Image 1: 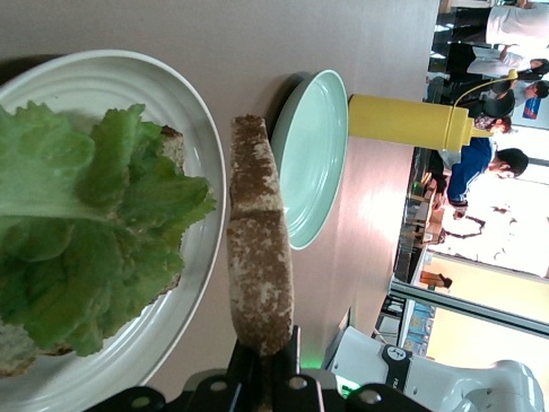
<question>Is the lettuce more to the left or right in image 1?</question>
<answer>left</answer>
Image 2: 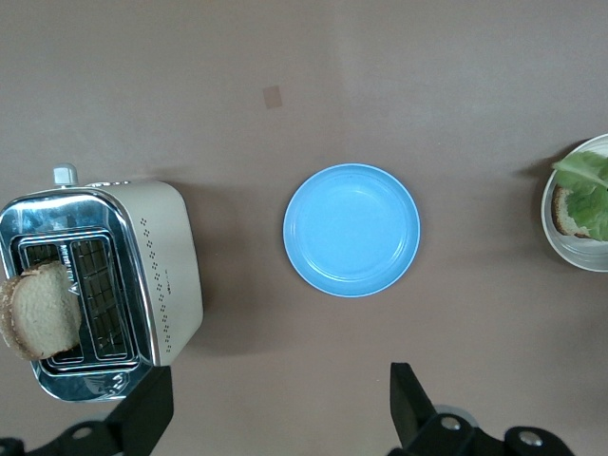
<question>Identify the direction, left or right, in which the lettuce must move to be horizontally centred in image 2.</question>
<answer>left</answer>
